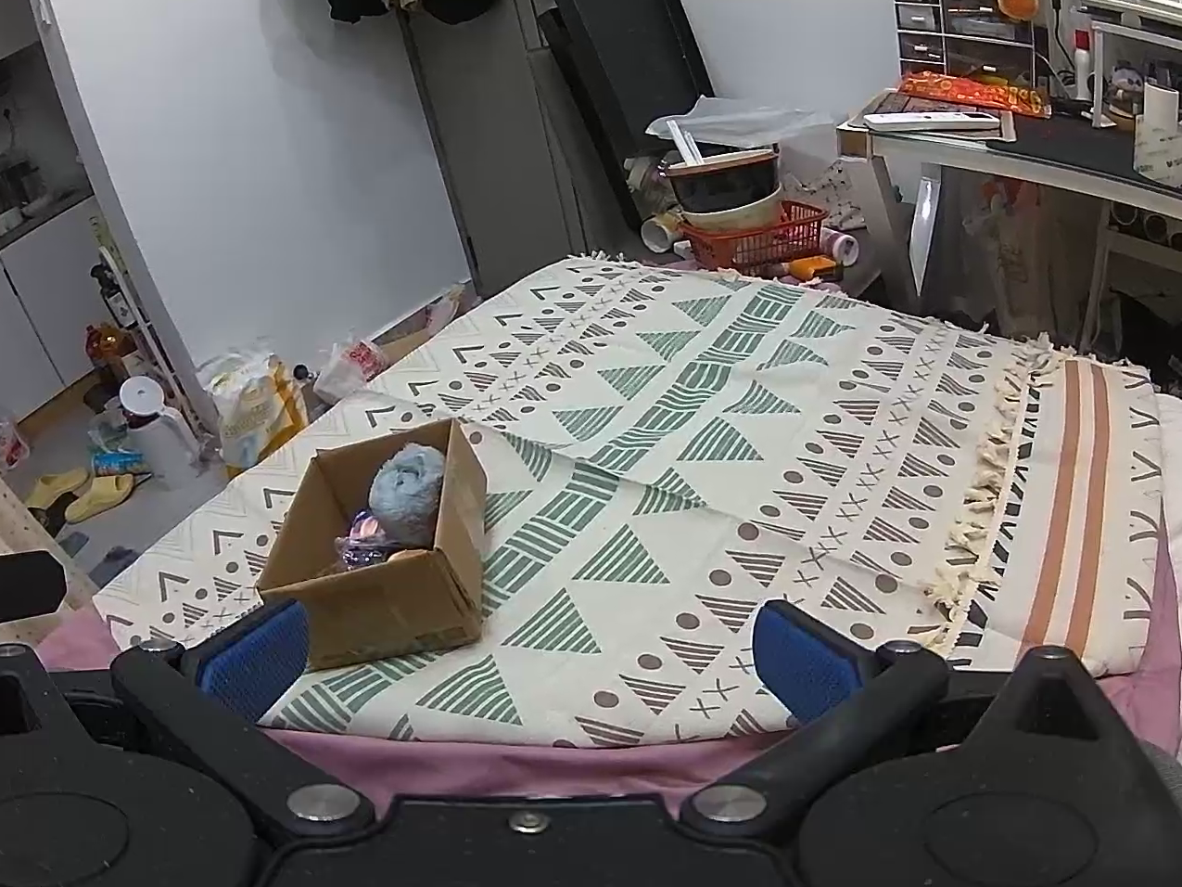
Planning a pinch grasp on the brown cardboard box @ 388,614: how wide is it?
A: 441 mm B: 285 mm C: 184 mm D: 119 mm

C

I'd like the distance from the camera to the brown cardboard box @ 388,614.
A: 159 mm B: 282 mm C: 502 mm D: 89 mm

C

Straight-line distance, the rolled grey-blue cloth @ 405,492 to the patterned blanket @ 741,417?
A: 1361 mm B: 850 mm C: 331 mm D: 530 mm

C

